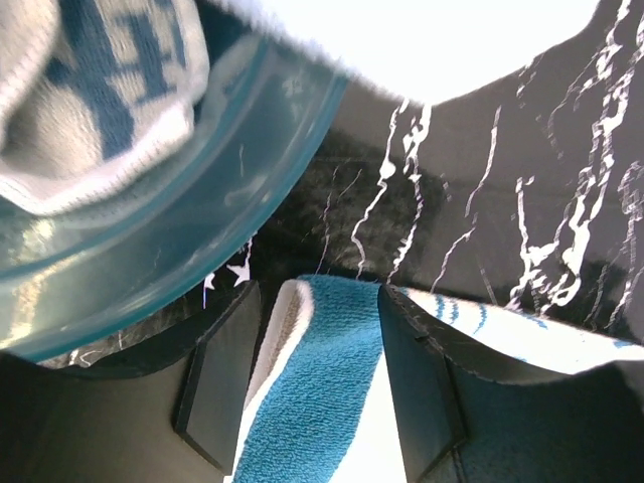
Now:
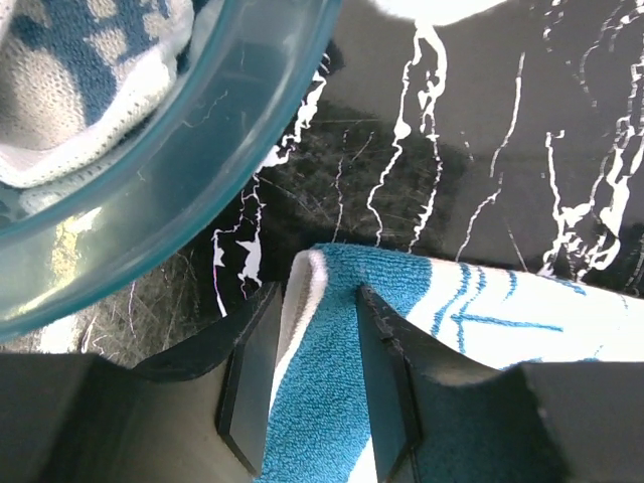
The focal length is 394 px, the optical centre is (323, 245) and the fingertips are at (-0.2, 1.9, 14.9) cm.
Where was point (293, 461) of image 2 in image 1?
[268, 479]
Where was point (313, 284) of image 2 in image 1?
[299, 314]
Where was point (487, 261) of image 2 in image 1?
[459, 293]
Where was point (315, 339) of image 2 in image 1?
[298, 365]
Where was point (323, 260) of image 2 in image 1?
[310, 292]
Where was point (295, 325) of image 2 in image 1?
[278, 352]
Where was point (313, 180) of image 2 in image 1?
[302, 212]
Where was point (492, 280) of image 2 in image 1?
[464, 311]
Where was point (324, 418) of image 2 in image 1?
[301, 438]
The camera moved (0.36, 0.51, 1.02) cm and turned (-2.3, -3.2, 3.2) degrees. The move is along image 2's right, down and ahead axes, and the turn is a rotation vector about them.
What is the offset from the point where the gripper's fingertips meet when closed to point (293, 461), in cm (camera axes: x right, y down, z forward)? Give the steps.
In image 1: (268, 479)
Lens distortion: small, but the parallax is too slight for a reliable depth
Depth by eye ~ 15.9 cm
Right of the camera = (x - centre x) * depth / focal length = (293 - 323) * 15.9 / 394 = -1.2 cm
Down from the camera = (y - centre y) * depth / focal length = (461 - 245) * 15.9 / 394 = 8.7 cm
From the fingertips = (right, down, depth) - fingertips = (-1.2, 8.7, 15.9) - (-0.2, 1.9, 14.9) = (-1.0, 6.8, 1.0) cm
Would the fingertips close on that exact spot? no
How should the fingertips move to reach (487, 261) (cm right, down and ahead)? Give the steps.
In image 1: (459, 293)
Lens distortion: small
With the camera's turn undone = (459, 293) rotated by (2.3, 3.2, -3.2) degrees = (486, 269)
Shift in y = 269 - 261 = 8 px, too small to triangulate
Depth by eye ~ 18.9 cm
Right of the camera = (x - centre x) * depth / focal length = (487 - 323) * 18.9 / 394 = 7.9 cm
Down from the camera = (y - centre y) * depth / focal length = (261 - 245) * 18.9 / 394 = 0.8 cm
From the fingertips = (right, down, depth) - fingertips = (7.9, 0.8, 18.9) - (-0.2, 1.9, 14.9) = (8.1, -1.1, 4.0) cm
Would the fingertips close on that exact spot? no
